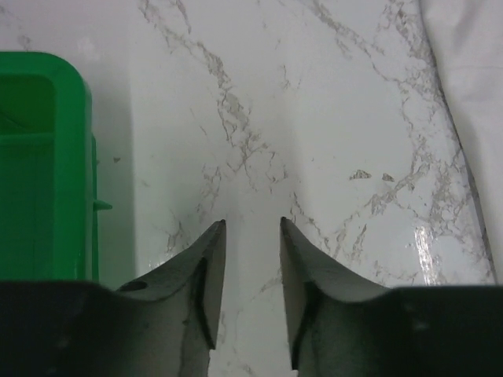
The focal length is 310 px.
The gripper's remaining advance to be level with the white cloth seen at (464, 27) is 6.7 inches.
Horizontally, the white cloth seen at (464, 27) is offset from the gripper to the right.
